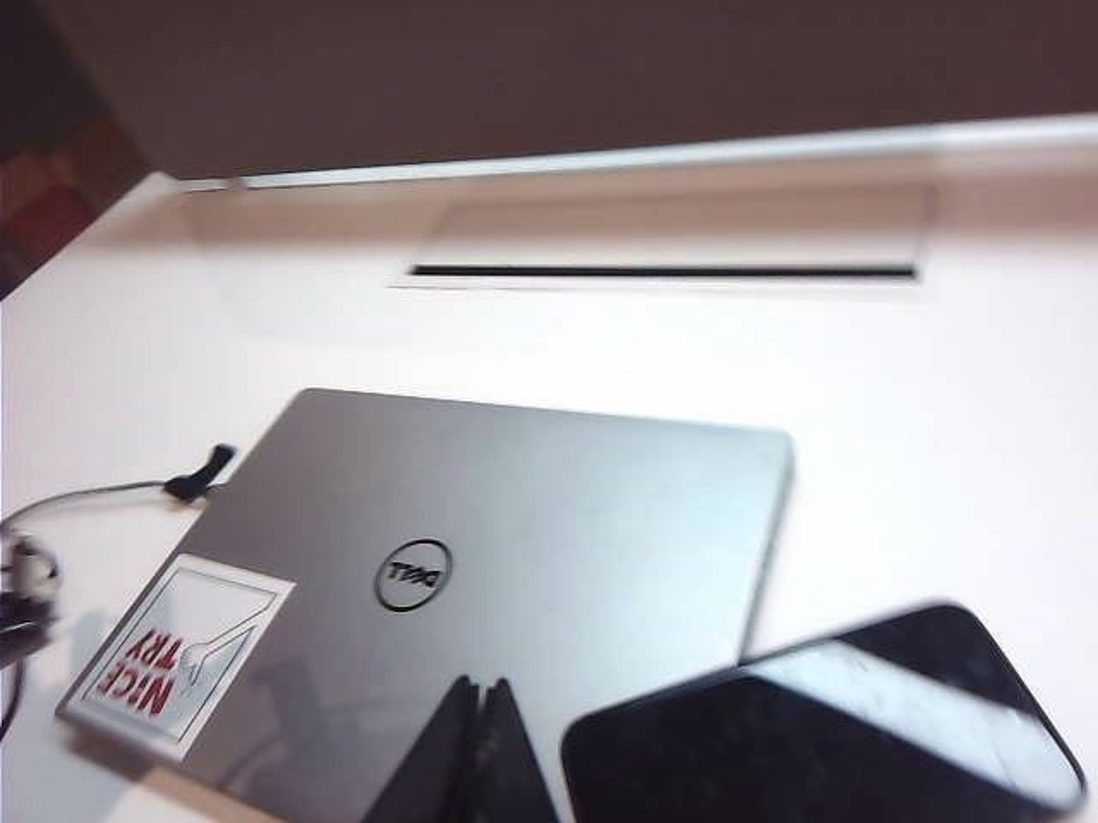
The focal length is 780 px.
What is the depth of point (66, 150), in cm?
270.8
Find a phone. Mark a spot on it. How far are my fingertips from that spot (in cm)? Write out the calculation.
Where the fingertips would meet: pixel (486, 712), depth ≈ 9.6 cm
Phone: pixel (824, 739), depth ≈ 27.1 cm
Ahead = object depth - fingertip depth = 27.1 - 9.6 = 17.5 cm
Right of the fingertips ≈ 10.1 cm
Down from the fingertips ≈ 7.7 cm
Straight-line distance = sqrt(ahead^2 + right^2 + down^2) = sqrt(17.5^2 + 10.1^2 + 7.7^2) = 21.6 cm
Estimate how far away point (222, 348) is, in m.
0.63
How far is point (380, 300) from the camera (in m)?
0.61
